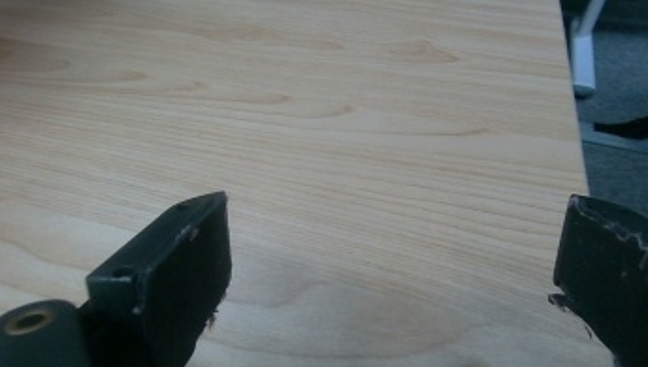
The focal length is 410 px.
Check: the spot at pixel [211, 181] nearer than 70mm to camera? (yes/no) no
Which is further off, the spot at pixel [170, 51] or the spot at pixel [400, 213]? My answer is the spot at pixel [170, 51].
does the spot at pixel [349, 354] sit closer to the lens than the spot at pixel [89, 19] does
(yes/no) yes
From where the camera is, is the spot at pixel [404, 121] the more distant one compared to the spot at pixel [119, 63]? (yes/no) no
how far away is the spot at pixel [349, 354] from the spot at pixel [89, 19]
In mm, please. roughly 284mm
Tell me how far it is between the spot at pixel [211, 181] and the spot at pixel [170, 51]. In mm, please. About 120mm, straight-line.
